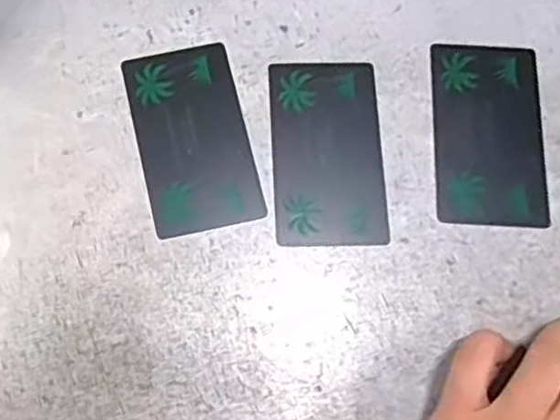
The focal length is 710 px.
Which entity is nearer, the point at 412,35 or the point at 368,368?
the point at 368,368

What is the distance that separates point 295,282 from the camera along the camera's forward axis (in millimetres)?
305

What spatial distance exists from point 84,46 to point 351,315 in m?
0.172

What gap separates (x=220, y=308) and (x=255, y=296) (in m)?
0.016

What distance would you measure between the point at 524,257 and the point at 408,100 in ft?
0.279

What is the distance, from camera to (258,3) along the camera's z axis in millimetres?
339

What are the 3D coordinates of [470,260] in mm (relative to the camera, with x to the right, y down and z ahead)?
(80, 21, 318)

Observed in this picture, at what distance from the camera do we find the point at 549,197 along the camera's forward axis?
330 millimetres

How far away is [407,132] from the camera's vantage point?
1.083ft

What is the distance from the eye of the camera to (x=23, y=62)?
1.036 feet

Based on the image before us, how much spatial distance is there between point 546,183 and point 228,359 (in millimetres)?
162

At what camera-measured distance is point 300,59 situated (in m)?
0.332

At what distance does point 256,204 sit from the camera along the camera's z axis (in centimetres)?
31.3

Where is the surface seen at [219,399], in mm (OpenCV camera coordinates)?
(-25, 77, 289)

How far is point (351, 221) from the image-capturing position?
31.6 cm

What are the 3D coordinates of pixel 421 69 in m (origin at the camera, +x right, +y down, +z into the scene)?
(0.065, -0.066, 0.339)

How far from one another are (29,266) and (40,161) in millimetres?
47

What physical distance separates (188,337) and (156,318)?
1.6 centimetres

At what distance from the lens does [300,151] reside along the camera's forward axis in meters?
0.321

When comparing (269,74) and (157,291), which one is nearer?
(157,291)

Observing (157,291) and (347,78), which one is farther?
(347,78)
